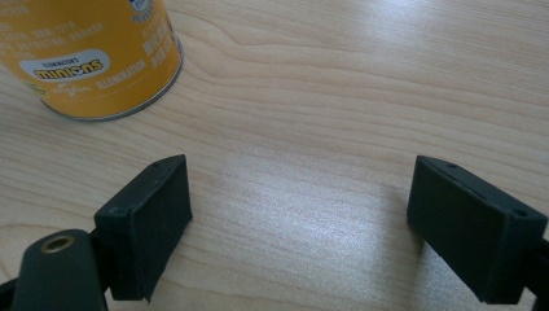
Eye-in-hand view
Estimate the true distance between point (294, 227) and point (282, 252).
Approx. 0.9 centimeters
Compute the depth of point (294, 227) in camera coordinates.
Approx. 9.9 centimeters
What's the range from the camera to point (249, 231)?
Approx. 9.9 centimeters
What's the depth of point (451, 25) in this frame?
Approx. 15.0 centimeters
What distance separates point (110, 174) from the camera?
Approx. 11.0 centimeters
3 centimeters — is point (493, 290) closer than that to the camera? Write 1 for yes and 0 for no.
0
